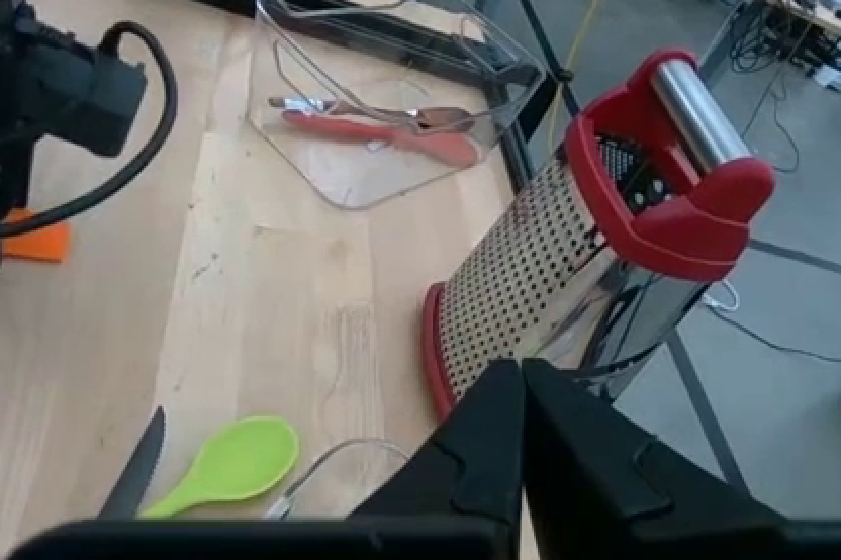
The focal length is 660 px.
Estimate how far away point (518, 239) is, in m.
0.408
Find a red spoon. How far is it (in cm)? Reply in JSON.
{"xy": [445, 146], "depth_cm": 66.8}
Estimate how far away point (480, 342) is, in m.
0.424
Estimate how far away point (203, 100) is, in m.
0.574
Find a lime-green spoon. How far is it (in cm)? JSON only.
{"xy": [243, 461], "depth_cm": 36.1}
